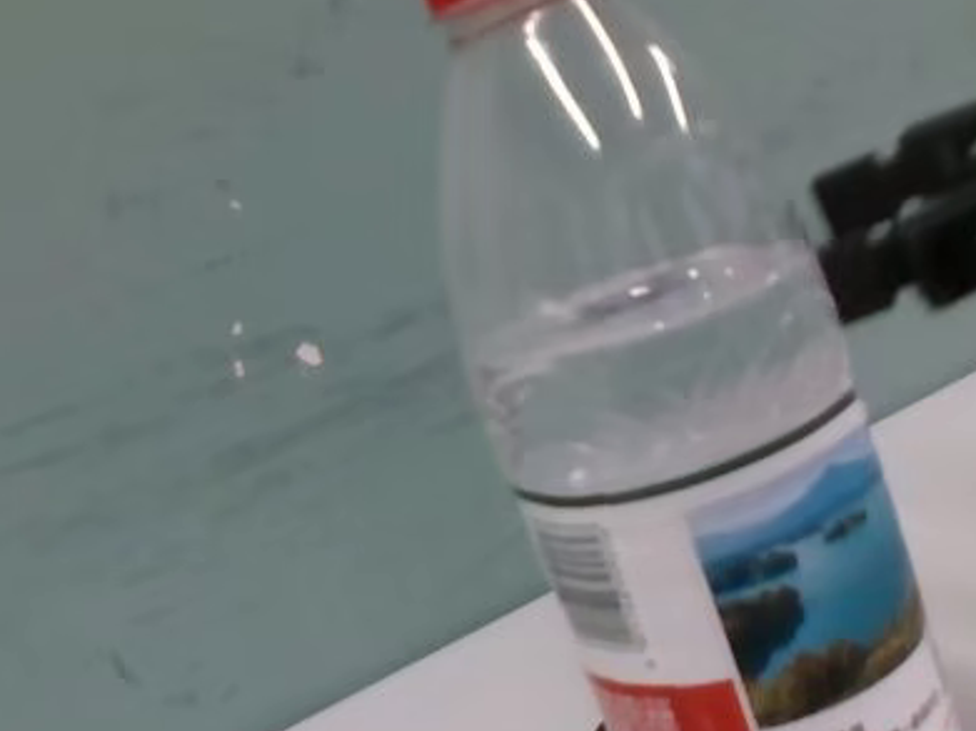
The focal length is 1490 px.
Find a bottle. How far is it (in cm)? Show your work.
Pixel: (650, 333)
Edges: (508, 474), (848, 371)
Apparent span = √((848 − 508)² + (474 − 371)²) = 355 px
Physical span ≈ 5.9 cm
Depth = focal length × physical span / apparent span = 1490 × 5.9 / 355 = 24.8 cm
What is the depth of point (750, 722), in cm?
25.5
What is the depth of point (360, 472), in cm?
55.0
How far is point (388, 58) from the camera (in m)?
0.532
